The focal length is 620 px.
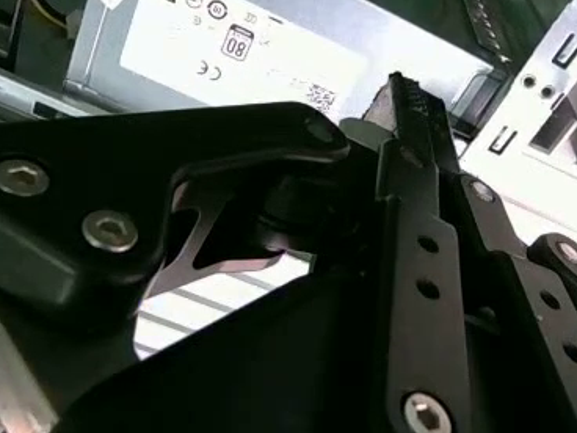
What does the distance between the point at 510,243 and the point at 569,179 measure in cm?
33.4

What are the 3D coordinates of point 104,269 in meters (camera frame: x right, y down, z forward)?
(-0.020, 0.006, 0.073)

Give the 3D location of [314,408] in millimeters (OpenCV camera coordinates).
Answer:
(3, 21, 71)

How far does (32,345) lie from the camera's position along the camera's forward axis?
7.4 cm

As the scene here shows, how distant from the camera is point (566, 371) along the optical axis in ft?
0.251

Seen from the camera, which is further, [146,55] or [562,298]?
[146,55]

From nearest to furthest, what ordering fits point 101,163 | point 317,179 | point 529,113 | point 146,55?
point 101,163
point 317,179
point 529,113
point 146,55

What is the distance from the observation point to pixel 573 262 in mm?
111

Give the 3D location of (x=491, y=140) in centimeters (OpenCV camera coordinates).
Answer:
(7.0, -2.6, 20.6)

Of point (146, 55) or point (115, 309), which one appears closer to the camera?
point (115, 309)

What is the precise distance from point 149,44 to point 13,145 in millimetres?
144

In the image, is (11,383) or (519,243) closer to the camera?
(11,383)

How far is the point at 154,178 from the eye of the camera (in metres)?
0.087

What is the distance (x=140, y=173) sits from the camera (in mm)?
87

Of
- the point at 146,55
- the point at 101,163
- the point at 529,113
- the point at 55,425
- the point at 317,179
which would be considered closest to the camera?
the point at 55,425

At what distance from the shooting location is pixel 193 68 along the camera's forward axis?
22.0cm

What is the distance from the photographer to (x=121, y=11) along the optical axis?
21.1cm

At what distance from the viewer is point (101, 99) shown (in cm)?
23.2

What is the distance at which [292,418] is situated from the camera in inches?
2.71

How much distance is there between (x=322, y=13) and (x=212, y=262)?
0.403ft

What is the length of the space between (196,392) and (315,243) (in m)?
0.048

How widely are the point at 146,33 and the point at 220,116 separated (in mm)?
124

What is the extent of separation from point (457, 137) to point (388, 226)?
0.129 m
